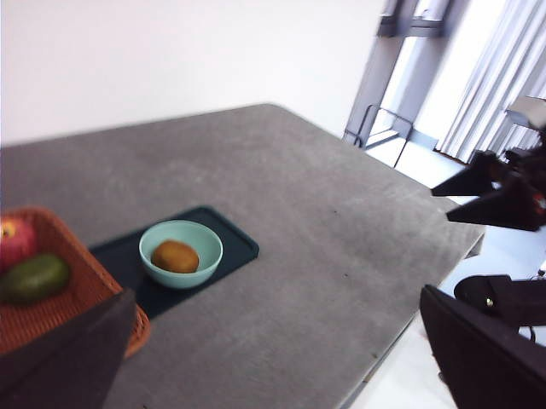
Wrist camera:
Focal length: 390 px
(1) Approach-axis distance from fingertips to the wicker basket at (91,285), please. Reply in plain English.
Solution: That'd be 32.4 cm.
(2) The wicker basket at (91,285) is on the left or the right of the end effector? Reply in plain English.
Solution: From what I can see, left.
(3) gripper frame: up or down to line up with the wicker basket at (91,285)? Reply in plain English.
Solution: Move down.
